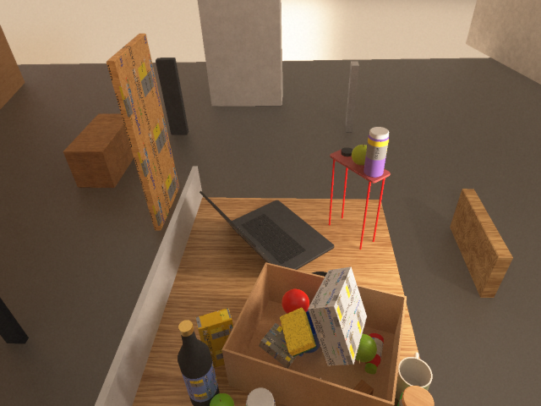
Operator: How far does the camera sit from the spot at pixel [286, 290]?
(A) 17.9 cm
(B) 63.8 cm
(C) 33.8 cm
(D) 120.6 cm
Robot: (D)
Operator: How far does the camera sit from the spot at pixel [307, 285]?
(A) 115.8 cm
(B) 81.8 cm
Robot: (A)
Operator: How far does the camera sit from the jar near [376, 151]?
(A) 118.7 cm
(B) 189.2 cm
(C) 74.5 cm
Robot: (A)
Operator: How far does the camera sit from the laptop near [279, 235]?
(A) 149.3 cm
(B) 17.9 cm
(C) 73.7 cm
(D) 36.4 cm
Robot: (A)
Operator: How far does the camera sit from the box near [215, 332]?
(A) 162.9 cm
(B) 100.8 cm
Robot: (B)
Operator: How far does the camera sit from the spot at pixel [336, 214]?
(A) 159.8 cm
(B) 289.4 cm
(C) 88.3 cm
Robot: (A)
